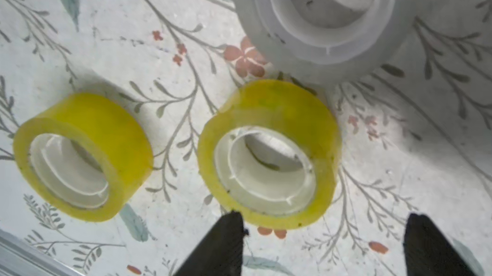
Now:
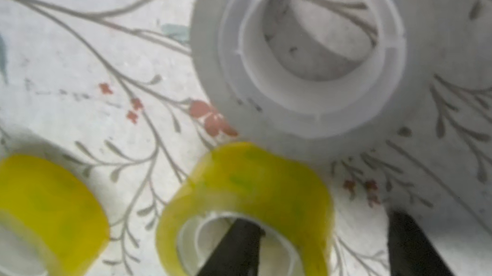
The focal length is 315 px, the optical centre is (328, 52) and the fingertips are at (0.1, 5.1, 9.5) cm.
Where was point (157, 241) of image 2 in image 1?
[197, 160]
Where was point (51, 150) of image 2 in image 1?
[109, 88]
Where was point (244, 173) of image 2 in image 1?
[268, 99]
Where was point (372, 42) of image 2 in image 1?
out of view
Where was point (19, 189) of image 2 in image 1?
[88, 115]
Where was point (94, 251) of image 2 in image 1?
[140, 176]
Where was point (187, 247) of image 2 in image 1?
[221, 160]
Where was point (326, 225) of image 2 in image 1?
[334, 148]
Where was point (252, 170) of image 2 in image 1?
[274, 97]
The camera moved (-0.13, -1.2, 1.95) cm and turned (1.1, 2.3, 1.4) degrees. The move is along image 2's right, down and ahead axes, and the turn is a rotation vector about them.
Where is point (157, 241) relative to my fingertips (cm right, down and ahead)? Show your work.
Match in image 1: (197, 160)
Lens distortion: small
With the camera's turn undone = (197, 160) rotated by (-1.1, -2.3, -1.4) degrees = (184, 172)
Disparity in y = 172 - 241 = -69 px
Pixels from centre = 172 - 52 = 120 px
Depth = (focal length * move down - pixels from centre * move ahead) / disparity = (315 * (-1.2) - 120 * 1.95) / (-69) = (-378 - 234) / (-69) = -612 / (-69) = 8.9 cm
Right of the camera ~ -4.8 cm
Down from the camera ~ 5.0 cm
Offset = (right, down, depth) - fingertips = (-4.8, 5.0, 8.9) - (0.1, 5.1, 9.5) = (-4.9, -0.1, -0.6) cm
Would closing now pinch that exact spot? maybe
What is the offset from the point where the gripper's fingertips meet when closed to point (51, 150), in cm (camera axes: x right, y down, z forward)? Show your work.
Match in image 1: (109, 88)
Lens distortion: small
With the camera's turn undone = (109, 88) rotated by (-1.1, -2.3, -1.4) degrees = (90, 101)
Disparity in y = 101 - 150 = -49 px
Pixels from centre = 101 - 52 = 49 px
Depth = (focal length * move down - pixels from centre * move ahead) / disparity = (315 * (-1.2) - 49 * 1.95) / (-49) = (-378 - 95.55) / (-49) = -473.55 / (-49) = 9.7 cm
Right of the camera ~ -8.5 cm
Down from the camera ~ 2.8 cm
Offset = (right, down, depth) - fingertips = (-8.5, 2.8, 9.7) - (0.1, 5.1, 9.5) = (-8.6, -2.3, 0.2) cm
Would closing now pinch that exact spot? no
